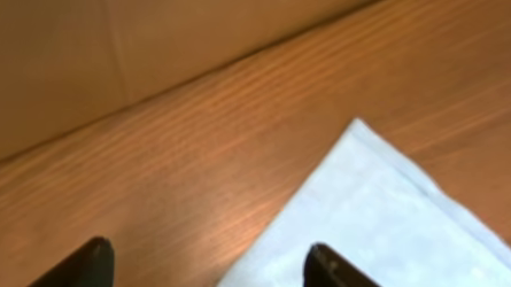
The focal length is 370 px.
1. In 3D, how far are the fingertips from the grey-blue cloth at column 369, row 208? In cm, please.
27.4 centimetres
